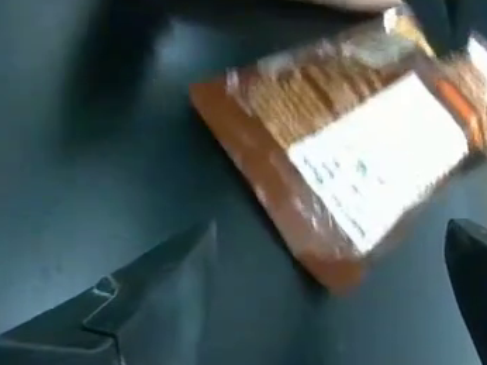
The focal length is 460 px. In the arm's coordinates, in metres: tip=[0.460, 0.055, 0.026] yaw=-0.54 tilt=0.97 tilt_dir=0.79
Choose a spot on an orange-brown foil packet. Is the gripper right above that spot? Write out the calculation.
Orange-brown foil packet: pixel (359, 161)
Going straight down, the gripper lands at: (294, 287)
Error right in the picture ≈ 0.017 m
Error up in the picture ≈ 0.039 m
Picture right, in the arm's axes = (cos(yaw), sin(yaw)) = (cos(-0.54), sin(-0.54)) = (0.858, -0.514)
Picture up, in the arm's axes = (-sin(yaw), cos(yaw)) = (0.514, 0.858)
Move = error right · picture right + error up · picture up = 0.017 · (0.858, -0.514) + 0.039 · (0.514, 0.858) = (0.035, 0.025) m
Goal = tip + move = (0.460, 0.055) + (0.035, 0.025) = (0.495, 0.080) m
Length of the move = √(0.035² + 0.025²) = 0.043 m
Lined up (within 0.02 m)? 0.043 ≥ 0.02, so no
